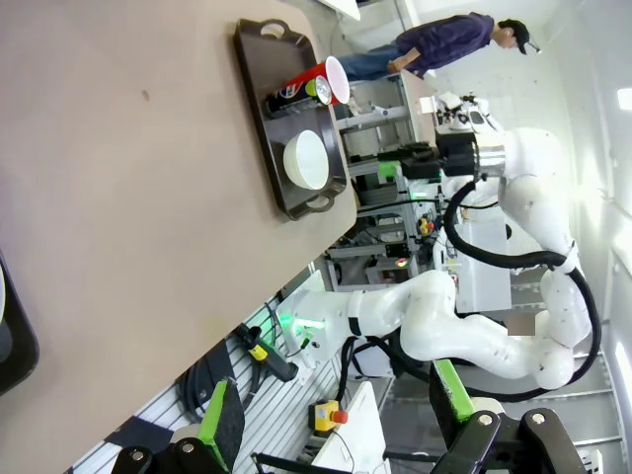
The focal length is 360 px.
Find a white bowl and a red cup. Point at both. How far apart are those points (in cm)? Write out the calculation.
White bowl: at (308, 148), depth ≈ 74.6 cm
Red cup: at (330, 68), depth ≈ 61.9 cm
Offset in the image plane ≈ 13.3 cm
Depth offset = 74.6 - 61.9 = 12.7 cm
Total distance = √(offset in the image plane² + depth offset²) = √(13.3² + 12.7²) = 18.4 cm
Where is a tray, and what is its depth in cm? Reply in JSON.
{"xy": [271, 58], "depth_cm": 68.5}
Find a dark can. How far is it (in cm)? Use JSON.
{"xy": [303, 96], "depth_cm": 60.4}
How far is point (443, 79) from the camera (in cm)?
381.7
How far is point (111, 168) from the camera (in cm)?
39.2
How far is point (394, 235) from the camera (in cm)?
277.2
